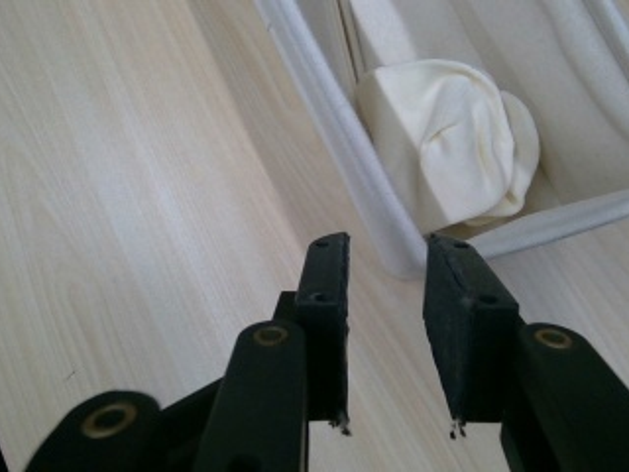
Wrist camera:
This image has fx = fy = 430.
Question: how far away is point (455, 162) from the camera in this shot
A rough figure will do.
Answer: 183 millimetres.

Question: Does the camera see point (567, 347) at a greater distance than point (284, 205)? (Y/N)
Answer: N

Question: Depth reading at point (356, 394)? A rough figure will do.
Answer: Looks like 231 millimetres.

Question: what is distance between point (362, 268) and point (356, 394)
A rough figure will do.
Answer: Looks like 69 millimetres.

